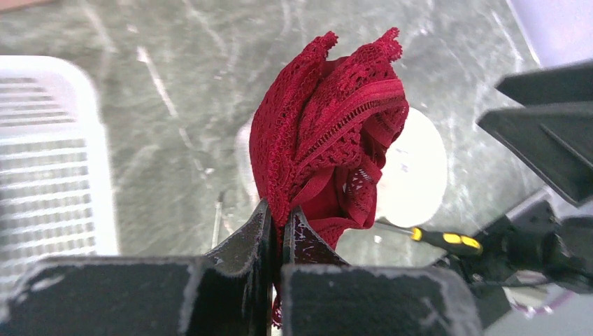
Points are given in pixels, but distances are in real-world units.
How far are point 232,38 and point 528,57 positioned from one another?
51.6 cm

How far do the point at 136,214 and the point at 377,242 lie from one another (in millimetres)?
311

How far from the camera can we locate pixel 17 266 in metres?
0.311

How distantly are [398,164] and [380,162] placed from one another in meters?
0.295

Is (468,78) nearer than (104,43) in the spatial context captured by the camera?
No

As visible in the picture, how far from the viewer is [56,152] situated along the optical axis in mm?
331

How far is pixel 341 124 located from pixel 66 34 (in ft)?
1.313

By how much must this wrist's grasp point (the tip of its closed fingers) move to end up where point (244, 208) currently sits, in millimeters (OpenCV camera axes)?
(-58, 32, 230)

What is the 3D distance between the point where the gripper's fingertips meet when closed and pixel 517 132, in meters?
0.169

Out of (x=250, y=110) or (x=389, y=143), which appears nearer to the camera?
(x=389, y=143)

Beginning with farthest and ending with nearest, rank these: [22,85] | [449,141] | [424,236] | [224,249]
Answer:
1. [449,141]
2. [424,236]
3. [22,85]
4. [224,249]

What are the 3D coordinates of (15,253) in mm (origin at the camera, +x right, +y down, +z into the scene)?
(-292, 87, 312)

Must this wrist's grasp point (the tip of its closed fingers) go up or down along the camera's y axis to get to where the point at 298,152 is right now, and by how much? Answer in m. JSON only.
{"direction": "up", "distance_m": 0.024}

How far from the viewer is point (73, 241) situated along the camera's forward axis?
0.325 m

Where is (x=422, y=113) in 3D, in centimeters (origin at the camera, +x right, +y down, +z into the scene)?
(19.4, -8.7, 46.2)

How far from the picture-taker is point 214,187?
1.225 feet

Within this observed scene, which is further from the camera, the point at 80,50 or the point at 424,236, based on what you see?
the point at 424,236

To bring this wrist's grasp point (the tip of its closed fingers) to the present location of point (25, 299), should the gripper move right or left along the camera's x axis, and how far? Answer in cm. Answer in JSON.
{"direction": "left", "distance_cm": 2.2}

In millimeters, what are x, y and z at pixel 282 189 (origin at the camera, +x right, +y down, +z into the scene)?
(-5, 7, 112)

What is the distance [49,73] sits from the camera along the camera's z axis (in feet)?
0.822

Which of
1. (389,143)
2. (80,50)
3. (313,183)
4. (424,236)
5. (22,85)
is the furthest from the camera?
(424,236)

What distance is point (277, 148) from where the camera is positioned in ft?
0.374

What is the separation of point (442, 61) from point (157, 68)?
1.394 ft

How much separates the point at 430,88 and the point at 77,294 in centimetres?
51.7

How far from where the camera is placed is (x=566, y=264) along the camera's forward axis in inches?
13.99

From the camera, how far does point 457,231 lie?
0.453 meters

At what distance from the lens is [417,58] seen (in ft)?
1.546
